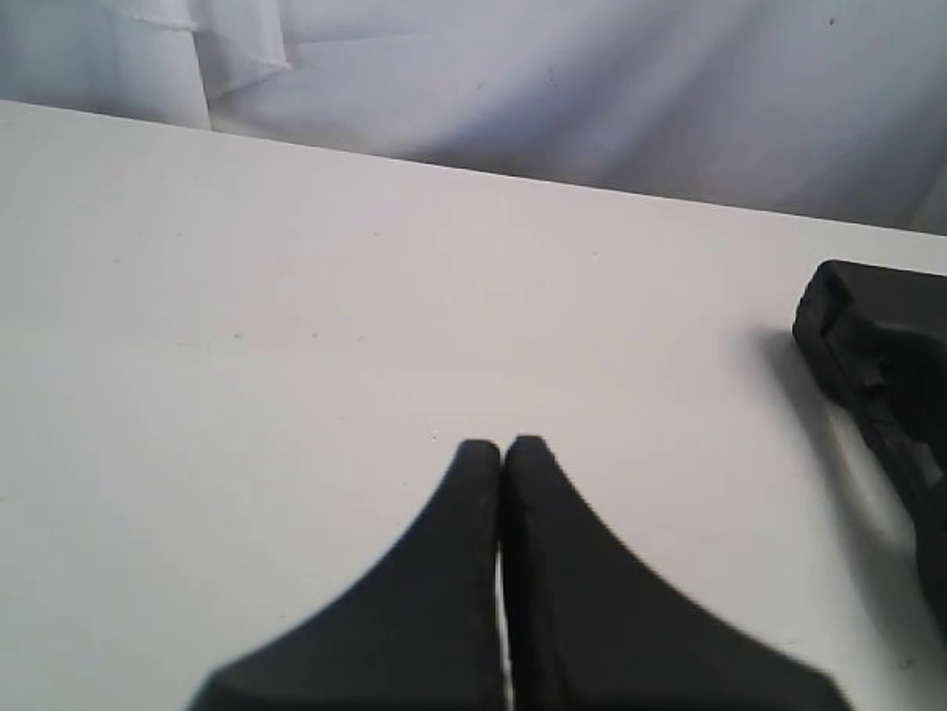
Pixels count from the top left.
the case seen at column 914, row 424 left/right from fingers (centimeters; count right as positive) = +22.0
